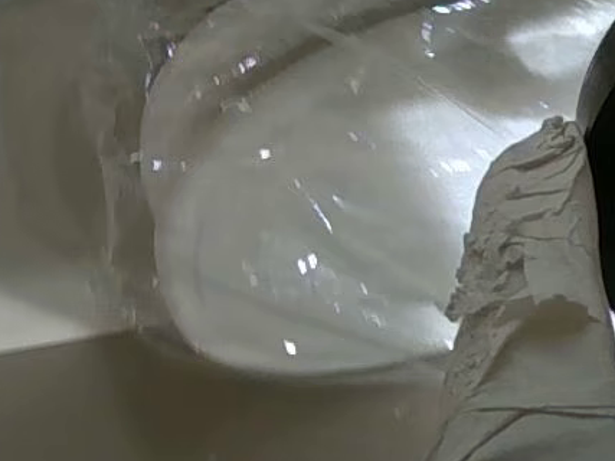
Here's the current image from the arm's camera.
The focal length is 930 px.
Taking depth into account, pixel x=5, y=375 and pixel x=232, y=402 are 2.2 inches apart.
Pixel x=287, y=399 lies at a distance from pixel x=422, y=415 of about 1.4 inches.
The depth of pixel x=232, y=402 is 10.0 inches.
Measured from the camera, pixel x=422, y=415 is 10.0 inches away.
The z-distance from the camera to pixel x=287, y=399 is 10.1 inches.
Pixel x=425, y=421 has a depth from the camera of 10.0 inches.
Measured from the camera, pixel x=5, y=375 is 10.0 inches away.
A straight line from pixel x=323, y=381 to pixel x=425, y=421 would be 1.2 inches long.
